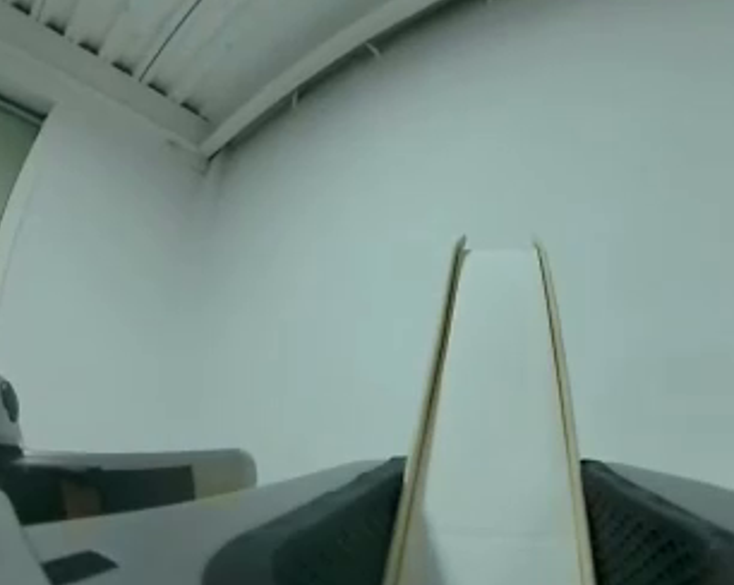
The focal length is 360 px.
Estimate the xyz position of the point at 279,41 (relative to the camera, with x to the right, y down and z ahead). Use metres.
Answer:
(-0.484, -1.149, 1.586)

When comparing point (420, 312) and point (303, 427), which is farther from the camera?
point (303, 427)

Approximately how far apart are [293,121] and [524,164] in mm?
1293

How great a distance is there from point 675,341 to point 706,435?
0.640 ft

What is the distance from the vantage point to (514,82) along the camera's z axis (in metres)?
0.945

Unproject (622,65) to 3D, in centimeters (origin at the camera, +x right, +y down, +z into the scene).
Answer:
(64.5, -64.1, 71.4)

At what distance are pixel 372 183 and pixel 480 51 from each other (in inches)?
23.62

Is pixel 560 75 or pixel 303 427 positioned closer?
pixel 560 75

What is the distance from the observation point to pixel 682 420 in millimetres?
480

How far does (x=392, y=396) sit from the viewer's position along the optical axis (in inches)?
38.04

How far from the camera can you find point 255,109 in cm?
182.8

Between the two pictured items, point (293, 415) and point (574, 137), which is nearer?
point (574, 137)

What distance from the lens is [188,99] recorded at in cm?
197.8

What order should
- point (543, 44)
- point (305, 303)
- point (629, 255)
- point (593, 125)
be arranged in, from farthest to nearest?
1. point (305, 303)
2. point (543, 44)
3. point (593, 125)
4. point (629, 255)

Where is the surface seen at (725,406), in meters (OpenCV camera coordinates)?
(0.628, 0.227, 0.428)

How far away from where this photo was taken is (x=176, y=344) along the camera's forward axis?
1.944 metres

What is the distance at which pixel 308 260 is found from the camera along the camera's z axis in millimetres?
1353

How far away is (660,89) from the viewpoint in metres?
0.629

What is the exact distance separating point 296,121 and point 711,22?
173.3 cm

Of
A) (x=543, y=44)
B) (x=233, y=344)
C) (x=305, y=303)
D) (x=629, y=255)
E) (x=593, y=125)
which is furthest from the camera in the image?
(x=233, y=344)

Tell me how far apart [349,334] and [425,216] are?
16.39 inches

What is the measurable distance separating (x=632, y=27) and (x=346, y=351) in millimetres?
1308

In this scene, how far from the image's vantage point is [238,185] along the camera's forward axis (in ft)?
6.365
